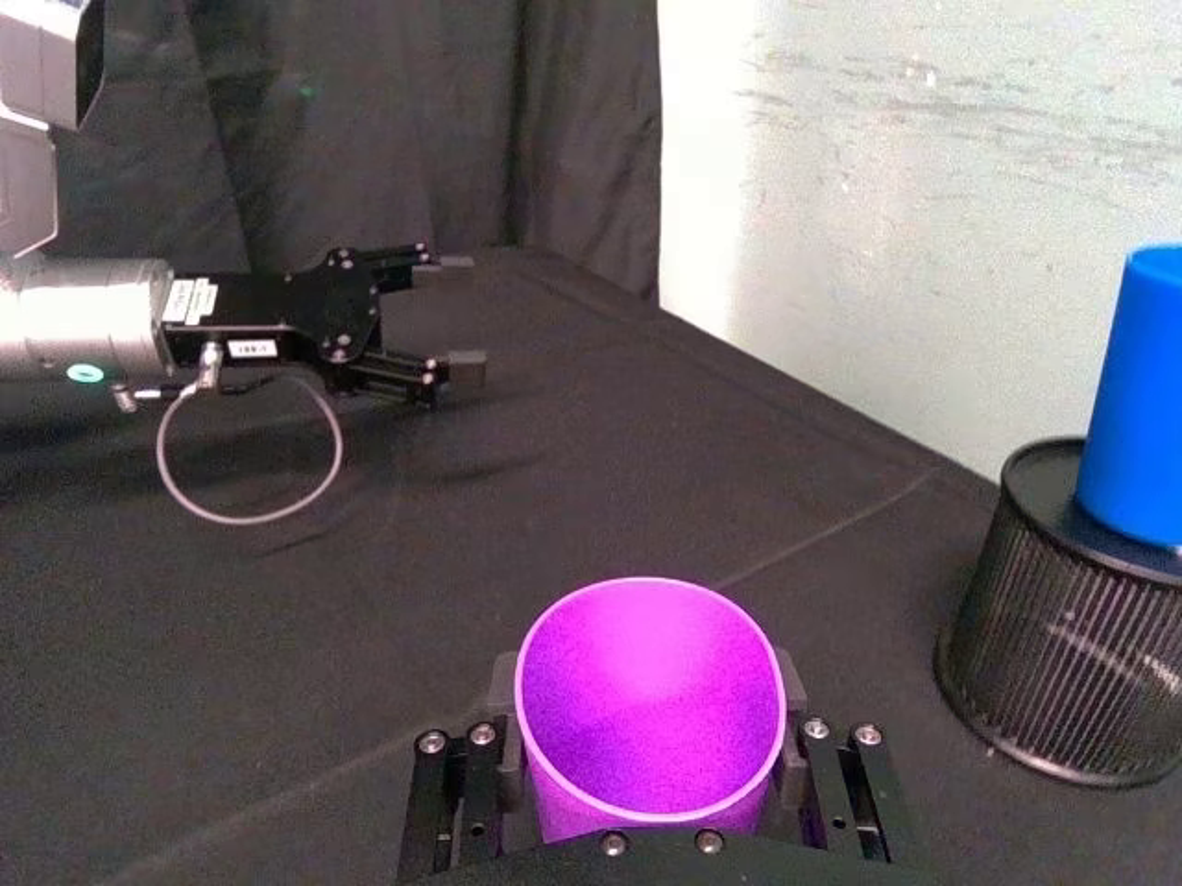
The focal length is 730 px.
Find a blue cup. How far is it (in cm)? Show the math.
Location: (1131, 471)
Endpoints: (1129, 255), (1129, 536)
Apparent size = 536 - 255 = 281 px
Actual size ≈ 8.9 cm
Depth = focal length · actual size / apparent size = 730 · 8.9 / 281 = 23.1 cm
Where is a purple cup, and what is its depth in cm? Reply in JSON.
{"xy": [651, 700], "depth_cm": 17.0}
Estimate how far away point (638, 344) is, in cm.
61.2
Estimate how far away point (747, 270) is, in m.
0.992
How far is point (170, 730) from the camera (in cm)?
28.5
